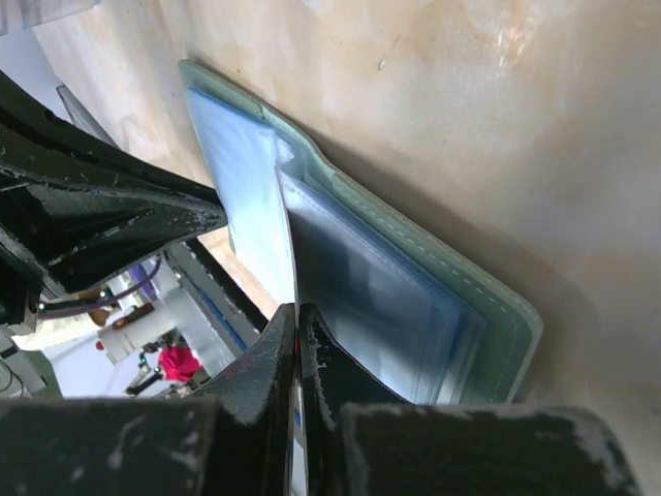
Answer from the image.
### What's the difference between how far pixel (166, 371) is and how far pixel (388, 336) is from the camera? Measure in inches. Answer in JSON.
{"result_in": 105.9}

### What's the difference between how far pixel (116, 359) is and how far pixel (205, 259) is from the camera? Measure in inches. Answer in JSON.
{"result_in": 24.4}

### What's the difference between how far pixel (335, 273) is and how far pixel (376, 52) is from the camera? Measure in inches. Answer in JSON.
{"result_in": 1.8}

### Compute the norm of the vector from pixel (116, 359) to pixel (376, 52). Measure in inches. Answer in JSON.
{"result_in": 42.1}

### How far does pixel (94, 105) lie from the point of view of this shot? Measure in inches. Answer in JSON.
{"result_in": 18.2}

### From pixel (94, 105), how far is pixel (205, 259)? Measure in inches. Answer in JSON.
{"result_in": 9.3}

